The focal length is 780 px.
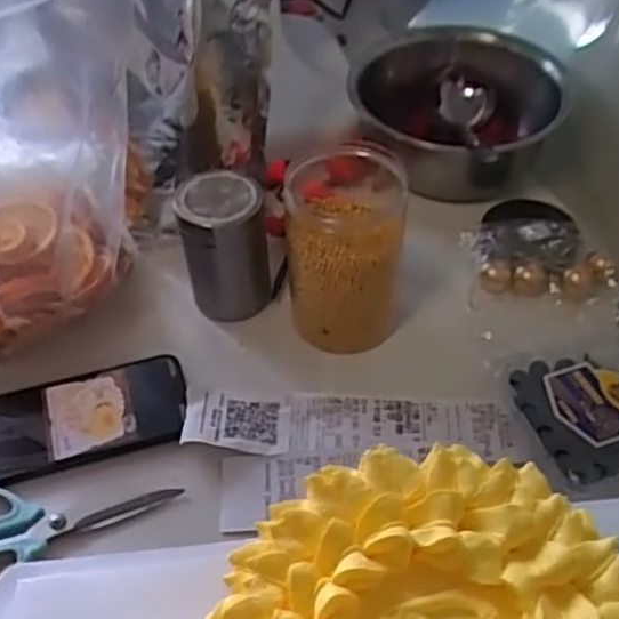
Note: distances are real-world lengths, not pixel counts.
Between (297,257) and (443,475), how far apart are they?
0.32 metres

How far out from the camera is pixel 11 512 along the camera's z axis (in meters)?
0.51

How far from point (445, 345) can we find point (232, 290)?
173 millimetres

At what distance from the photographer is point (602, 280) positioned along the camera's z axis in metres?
0.62

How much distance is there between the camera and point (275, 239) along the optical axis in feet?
2.24

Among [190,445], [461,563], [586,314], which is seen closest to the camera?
[461,563]

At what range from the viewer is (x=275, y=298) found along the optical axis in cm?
63.6

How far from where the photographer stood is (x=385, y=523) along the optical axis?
0.25 metres

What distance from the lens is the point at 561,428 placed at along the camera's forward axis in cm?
50.8

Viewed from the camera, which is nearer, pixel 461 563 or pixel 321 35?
pixel 461 563

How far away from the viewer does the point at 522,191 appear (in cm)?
72.9

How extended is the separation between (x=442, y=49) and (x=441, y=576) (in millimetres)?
637

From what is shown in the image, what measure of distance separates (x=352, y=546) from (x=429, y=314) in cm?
40.3

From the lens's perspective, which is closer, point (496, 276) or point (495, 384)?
point (495, 384)

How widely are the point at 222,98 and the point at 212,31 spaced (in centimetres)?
9.0

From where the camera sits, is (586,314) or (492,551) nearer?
(492,551)

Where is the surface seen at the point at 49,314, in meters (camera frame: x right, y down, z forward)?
(-0.188, 0.004, 0.574)

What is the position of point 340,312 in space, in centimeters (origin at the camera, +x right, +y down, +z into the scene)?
(2.3, 0.2, 57.0)

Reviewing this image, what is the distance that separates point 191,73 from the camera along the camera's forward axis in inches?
23.20

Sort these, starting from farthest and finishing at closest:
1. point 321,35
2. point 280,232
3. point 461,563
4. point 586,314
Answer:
point 321,35 > point 280,232 > point 586,314 > point 461,563

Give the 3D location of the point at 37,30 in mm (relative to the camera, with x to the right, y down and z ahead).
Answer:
(-203, -208, 602)

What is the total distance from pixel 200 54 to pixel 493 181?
11.21 inches

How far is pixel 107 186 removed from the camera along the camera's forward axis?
62.4 centimetres
